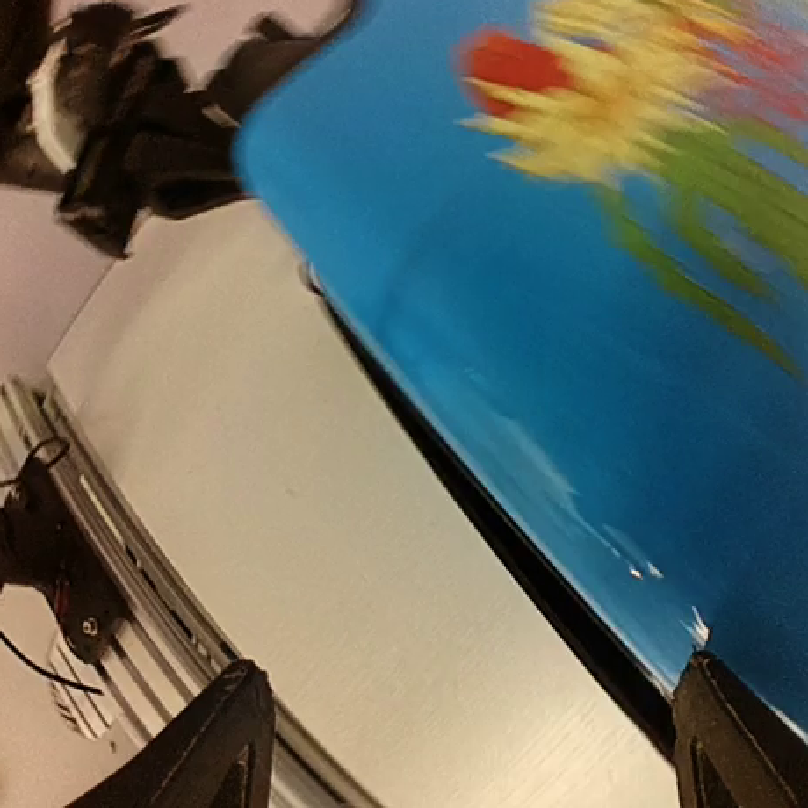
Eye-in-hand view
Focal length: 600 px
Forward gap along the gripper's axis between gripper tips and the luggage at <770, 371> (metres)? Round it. 0.04 m more.
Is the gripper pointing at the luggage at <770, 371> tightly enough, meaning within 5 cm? nope
